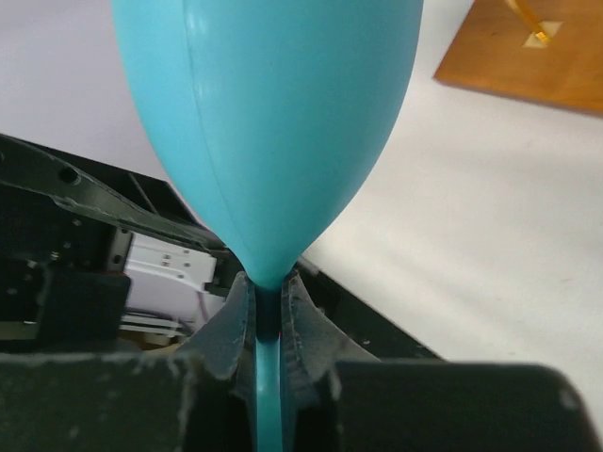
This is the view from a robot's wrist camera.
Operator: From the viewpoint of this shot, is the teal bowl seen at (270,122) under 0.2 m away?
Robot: Yes
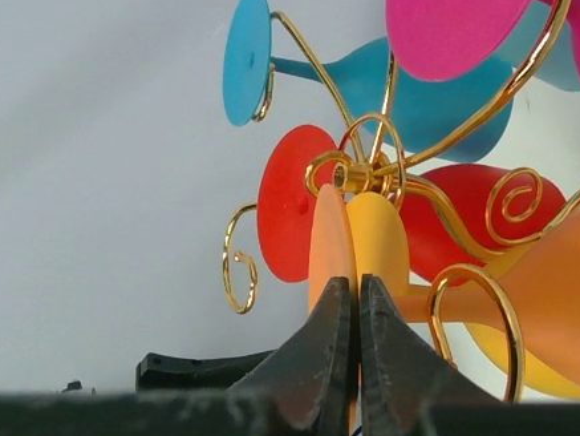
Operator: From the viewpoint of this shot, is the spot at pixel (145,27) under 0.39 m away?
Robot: No
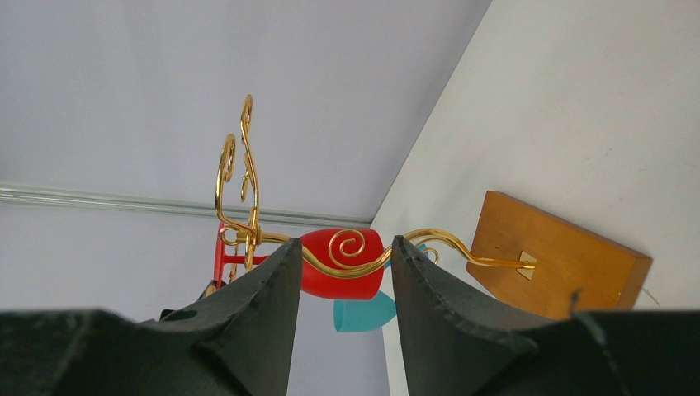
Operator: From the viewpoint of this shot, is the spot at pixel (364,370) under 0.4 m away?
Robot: No
